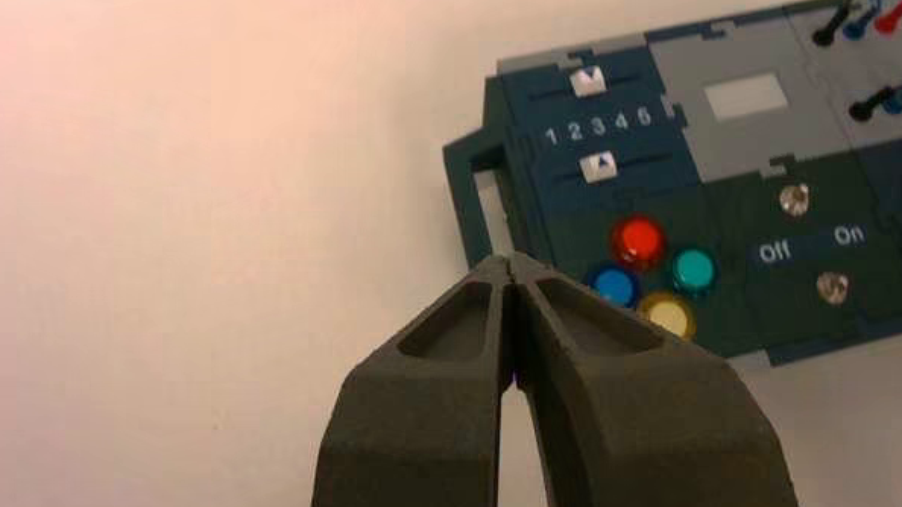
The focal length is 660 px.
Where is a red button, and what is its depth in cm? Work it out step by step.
Location: (638, 245)
Edge pixels: (611, 242), (664, 242)
Apparent span = 664 - 611 = 53 px
Physical span ≈ 3.0 cm
Distance from the camera = focal length × physical span / apparent span = 660 × 3.0 / 53 = 37.4 cm
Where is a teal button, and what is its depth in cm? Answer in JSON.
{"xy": [691, 267], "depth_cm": 36.4}
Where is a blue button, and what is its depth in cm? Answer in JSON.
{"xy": [615, 283], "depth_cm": 36.1}
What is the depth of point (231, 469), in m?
0.41
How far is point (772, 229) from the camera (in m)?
0.38
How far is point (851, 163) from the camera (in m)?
0.40
